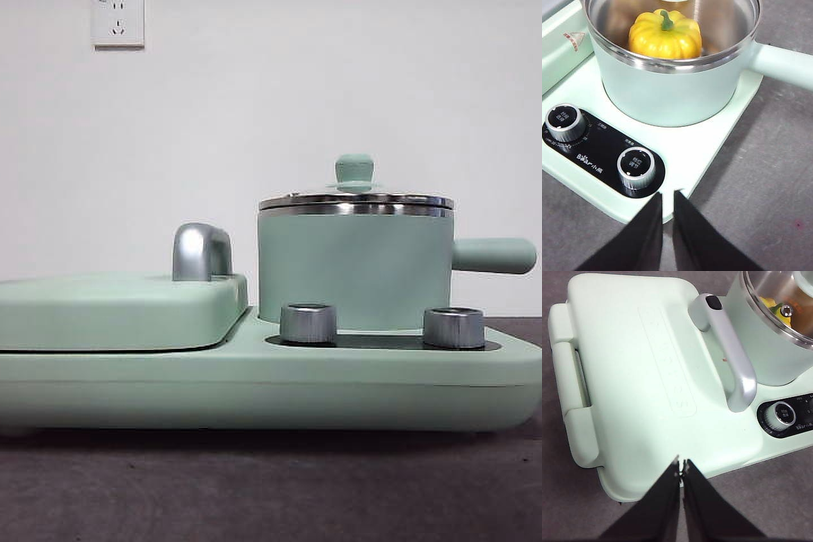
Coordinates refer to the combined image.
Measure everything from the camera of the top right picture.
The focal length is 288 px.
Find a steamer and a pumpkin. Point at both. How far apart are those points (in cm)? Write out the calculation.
Steamer: pixel (674, 90), depth: about 24.5 cm
Pumpkin: pixel (665, 34), depth: about 29.3 cm
Difference across the image: about 6.4 cm
Depth difference = 29.3 - 24.5 = 4.8 cm
Distance = sqrt(difference across the image^2 + depth difference^2) = sqrt(6.4^2 + 4.8^2) = 8.0 cm
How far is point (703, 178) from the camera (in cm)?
32.6
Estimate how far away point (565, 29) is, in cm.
31.5
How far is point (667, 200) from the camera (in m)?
0.252
